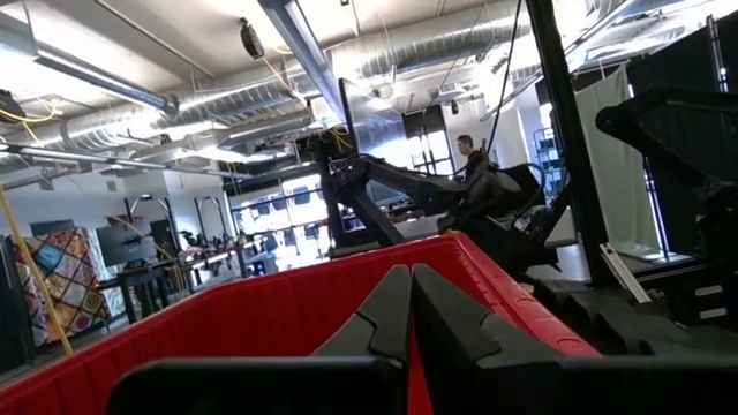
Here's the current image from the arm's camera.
(1) What's the range from the camera to the point at (624, 344) in metres? Roughly is fine. Format: JSON
Solution: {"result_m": 0.5}
(2) camera to the point at (149, 352) distance pls
Report lengths in metres. Roughly is fine. Format: JSON
Solution: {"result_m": 0.5}
(3) What's the distance from my viewpoint to the point at (404, 40) in metres? Roughly is fine. Format: JSON
Solution: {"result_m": 3.8}
(4) distance camera the point at (682, 60)
Report lengths in metres. Roughly is fine. Format: JSON
Solution: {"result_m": 2.7}
(5) What is the direct line distance between the point at (486, 374) and the point at (149, 352) in metres? Roughly is fine. Format: JSON
Solution: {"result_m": 0.5}
(6) closer one? the point at (68, 130) / the point at (486, 374)
Format: JSON
Solution: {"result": "point at (486, 374)"}
(7) I'm wondering how far the point at (624, 344) is from the point at (682, 60). Report lengths in metres. Roughly is fine. Format: JSON
Solution: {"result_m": 3.2}
